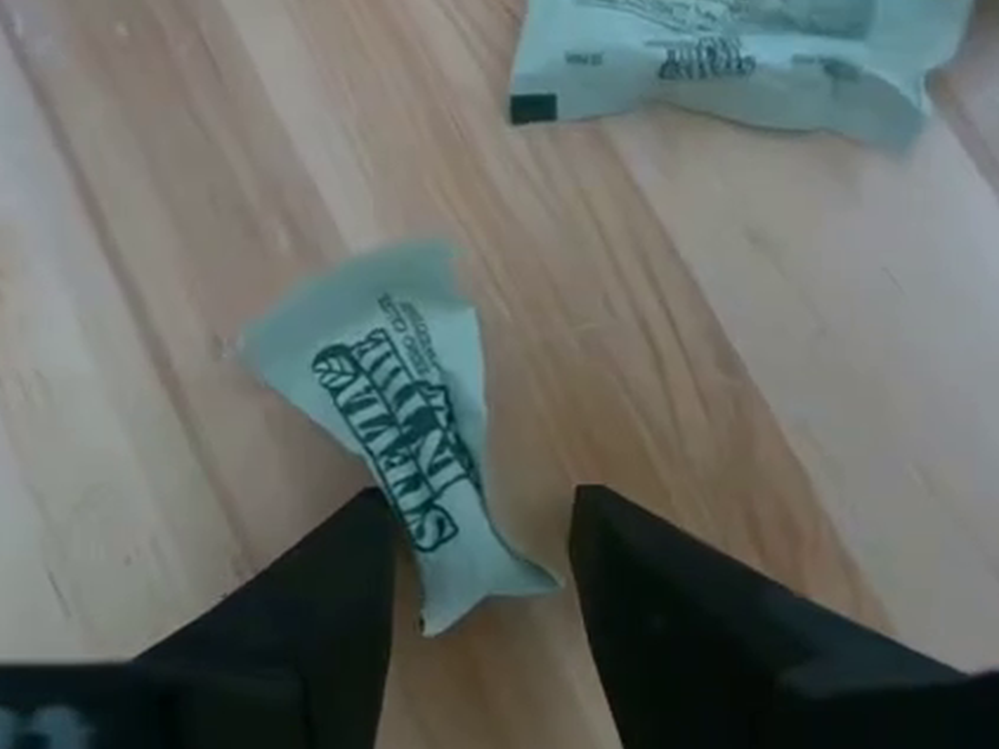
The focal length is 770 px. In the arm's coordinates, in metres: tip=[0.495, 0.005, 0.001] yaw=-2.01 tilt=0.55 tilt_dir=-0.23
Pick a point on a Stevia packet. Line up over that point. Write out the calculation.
Stevia packet: at (402, 428)
Going straight down, the gripper lands at: (492, 523)
Gap right in the picture ≈ -0.010 m
Gap up in the picture ≈ 0.012 m
Picture right, in the arm's axes = (cos(yaw), sin(yaw)) = (cos(-2.01), sin(-2.01)) = (-0.425, -0.905)
Picture up, in the arm's axes = (-sin(yaw), cos(yaw)) = (0.905, -0.425)
Move = gap right * picture right + gap up * picture up = -0.010 * (-0.425, -0.905) + 0.012 * (0.905, -0.425) = (0.015, 0.004) m
Goal = tip + move = (0.495, 0.005) + (0.015, 0.004) = (0.510, 0.009) m
Length of the move = sqrt(0.015^2 + 0.004^2) = 0.016 m
Lined up to begin with (within 0.02 m)? 0.016 < 0.02, so yes
